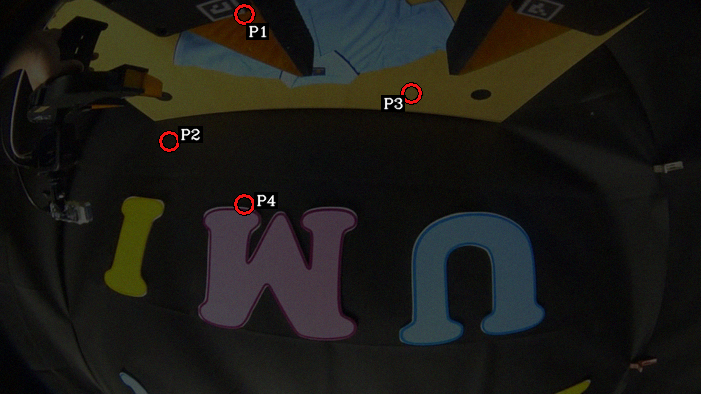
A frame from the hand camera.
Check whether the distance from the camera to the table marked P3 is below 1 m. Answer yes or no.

yes

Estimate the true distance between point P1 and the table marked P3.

Somewhere around 0.569 m.

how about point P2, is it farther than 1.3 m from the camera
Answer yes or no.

no

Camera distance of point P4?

Its depth is about 0.559 m.

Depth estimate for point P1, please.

I'd estimate 0.077 m.

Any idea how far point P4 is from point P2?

About 0.324 m apart.

